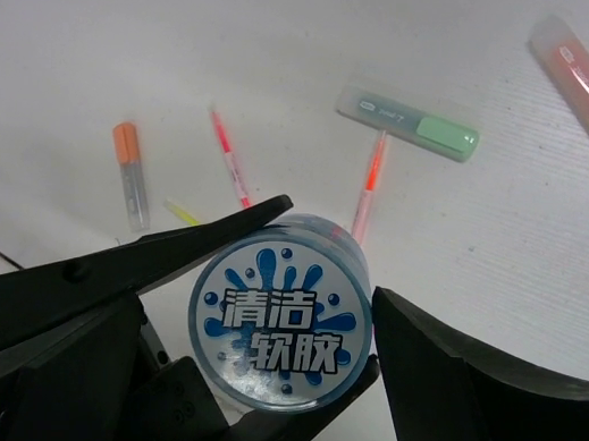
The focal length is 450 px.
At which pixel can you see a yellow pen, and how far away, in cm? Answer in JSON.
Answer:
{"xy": [182, 211], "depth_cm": 46.7}

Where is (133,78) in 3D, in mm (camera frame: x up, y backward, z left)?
(155, -488, 177)

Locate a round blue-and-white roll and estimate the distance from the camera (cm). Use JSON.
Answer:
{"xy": [280, 316], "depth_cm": 15.0}

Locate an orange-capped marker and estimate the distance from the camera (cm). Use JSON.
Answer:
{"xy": [129, 171], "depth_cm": 47.9}

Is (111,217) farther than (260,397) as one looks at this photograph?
Yes

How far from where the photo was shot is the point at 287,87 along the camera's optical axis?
421 mm

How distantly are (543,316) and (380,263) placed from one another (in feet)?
0.42

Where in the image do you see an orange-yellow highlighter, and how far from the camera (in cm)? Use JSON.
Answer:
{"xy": [587, 86], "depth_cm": 33.0}

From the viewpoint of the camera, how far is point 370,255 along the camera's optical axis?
0.39 meters

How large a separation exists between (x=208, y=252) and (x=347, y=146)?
0.27 m

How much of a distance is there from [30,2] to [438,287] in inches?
22.81

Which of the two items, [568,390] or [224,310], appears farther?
[224,310]

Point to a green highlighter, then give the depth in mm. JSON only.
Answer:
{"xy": [411, 120], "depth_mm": 369}

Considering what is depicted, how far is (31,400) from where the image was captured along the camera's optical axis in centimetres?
7.9

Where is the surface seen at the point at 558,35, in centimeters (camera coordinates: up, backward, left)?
(13.4, -34.0, -19.2)

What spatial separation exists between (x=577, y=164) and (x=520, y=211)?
0.05m

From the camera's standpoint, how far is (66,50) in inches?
20.69

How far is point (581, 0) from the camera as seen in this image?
33.6cm

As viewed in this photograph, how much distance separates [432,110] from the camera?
374mm

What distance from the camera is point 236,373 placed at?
0.508 feet

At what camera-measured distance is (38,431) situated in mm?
81

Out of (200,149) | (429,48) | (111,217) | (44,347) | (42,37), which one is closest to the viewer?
(44,347)
